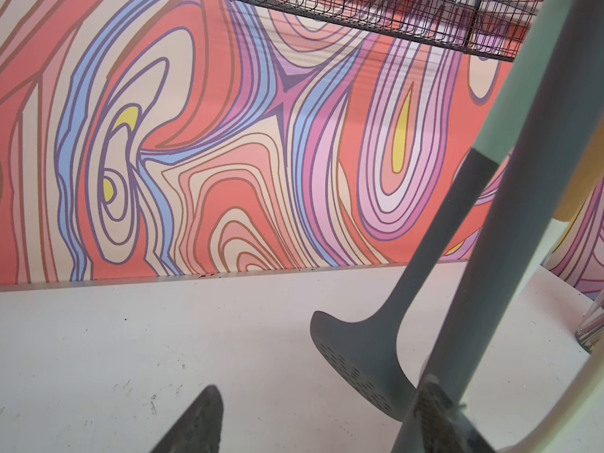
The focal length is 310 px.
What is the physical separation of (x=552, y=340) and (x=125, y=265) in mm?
723

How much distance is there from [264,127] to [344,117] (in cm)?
13.9

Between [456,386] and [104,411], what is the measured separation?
13.86 inches

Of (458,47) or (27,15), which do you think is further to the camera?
(458,47)

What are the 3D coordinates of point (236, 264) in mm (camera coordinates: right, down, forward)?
(-117, 66, 585)

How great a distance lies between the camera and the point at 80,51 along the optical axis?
1.328 feet

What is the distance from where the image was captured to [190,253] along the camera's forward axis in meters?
0.552

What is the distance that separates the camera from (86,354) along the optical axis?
388mm

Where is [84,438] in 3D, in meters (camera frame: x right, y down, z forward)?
(-0.205, 0.189, 0.310)

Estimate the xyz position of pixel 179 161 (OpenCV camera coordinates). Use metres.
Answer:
(-0.184, -0.093, 0.490)

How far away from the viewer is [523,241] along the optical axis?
0.345 ft

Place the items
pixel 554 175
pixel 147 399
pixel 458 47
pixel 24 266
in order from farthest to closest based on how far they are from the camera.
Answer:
pixel 24 266
pixel 458 47
pixel 147 399
pixel 554 175

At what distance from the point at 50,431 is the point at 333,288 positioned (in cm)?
39.2

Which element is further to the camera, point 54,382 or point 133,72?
point 133,72

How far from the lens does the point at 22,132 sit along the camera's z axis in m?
0.423

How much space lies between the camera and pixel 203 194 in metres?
0.519

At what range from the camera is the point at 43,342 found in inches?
15.64

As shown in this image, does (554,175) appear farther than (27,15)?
No

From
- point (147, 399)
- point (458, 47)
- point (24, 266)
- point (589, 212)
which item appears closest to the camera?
point (147, 399)

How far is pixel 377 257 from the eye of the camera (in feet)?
2.197

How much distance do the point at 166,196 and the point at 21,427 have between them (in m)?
0.299

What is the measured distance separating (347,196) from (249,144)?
0.204 meters

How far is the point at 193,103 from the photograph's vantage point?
1.520 ft
